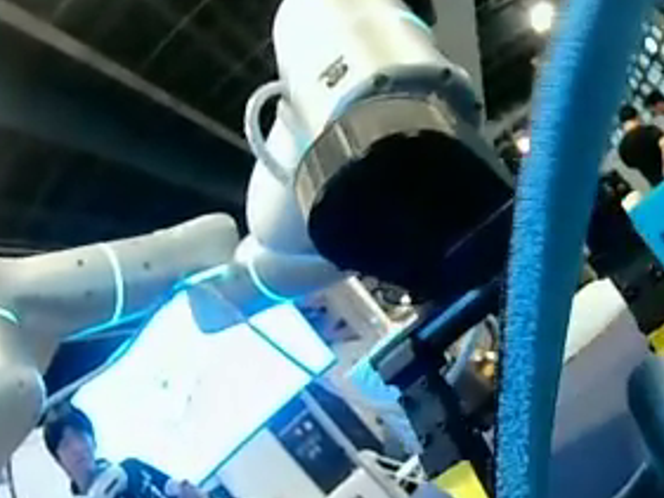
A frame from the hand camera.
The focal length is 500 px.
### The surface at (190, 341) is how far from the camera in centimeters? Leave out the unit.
197

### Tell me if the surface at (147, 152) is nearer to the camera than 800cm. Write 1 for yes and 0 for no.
1

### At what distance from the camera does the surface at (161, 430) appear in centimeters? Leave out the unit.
187

